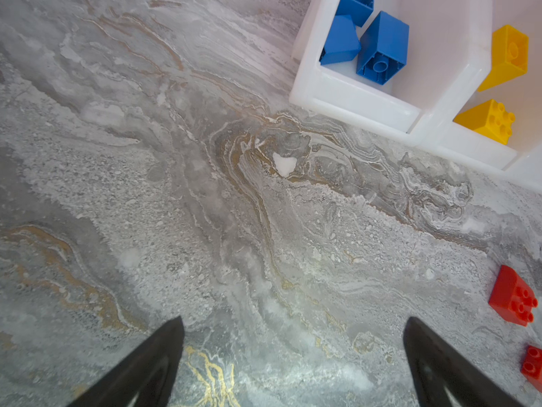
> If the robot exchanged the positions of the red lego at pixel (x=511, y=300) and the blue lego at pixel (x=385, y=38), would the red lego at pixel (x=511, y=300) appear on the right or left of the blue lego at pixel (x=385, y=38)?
Left
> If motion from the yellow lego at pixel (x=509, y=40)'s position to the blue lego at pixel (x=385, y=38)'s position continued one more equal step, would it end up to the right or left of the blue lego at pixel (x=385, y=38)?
Left
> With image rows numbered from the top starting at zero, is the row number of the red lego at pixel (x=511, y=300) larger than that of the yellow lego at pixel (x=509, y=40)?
Yes
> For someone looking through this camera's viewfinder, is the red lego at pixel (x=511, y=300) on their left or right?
Right
